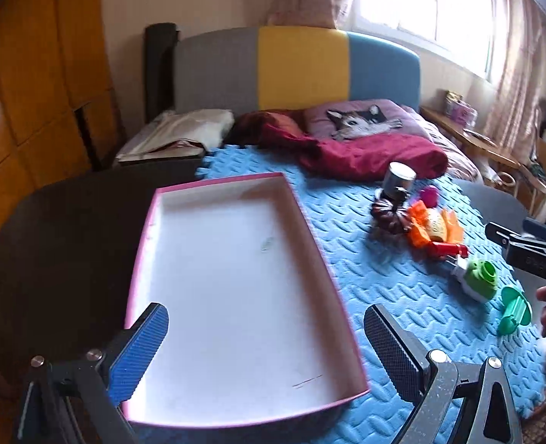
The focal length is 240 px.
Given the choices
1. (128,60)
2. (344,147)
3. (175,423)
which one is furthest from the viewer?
(128,60)

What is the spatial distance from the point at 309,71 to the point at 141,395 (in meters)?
1.052

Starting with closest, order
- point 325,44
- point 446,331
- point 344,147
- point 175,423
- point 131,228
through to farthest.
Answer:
point 175,423, point 446,331, point 131,228, point 344,147, point 325,44

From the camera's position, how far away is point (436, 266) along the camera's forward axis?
25.3cm

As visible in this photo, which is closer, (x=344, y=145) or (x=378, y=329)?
(x=378, y=329)

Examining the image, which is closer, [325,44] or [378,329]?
[378,329]

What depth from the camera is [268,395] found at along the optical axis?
5.99 inches

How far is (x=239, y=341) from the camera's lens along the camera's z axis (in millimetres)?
188

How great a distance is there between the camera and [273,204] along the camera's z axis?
32.7cm

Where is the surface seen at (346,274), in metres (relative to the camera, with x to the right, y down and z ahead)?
(0.081, 0.057, 0.247)

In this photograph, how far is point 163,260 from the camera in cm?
25.2

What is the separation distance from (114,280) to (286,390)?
0.244 metres

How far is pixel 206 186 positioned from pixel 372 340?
293mm

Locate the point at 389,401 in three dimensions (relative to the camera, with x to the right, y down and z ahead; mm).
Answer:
(104, 154, 141)

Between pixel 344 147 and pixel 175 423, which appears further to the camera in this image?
pixel 344 147

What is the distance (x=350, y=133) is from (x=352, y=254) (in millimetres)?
552

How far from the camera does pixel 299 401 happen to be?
0.147 m

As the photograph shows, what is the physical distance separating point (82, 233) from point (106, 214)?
0.195 feet

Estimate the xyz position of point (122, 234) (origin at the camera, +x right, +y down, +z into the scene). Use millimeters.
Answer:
(-234, 16, 311)

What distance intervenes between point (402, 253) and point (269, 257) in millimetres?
173

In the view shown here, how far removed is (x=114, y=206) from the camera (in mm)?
366

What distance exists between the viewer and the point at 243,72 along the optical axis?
2.678 ft

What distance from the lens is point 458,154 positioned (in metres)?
0.558
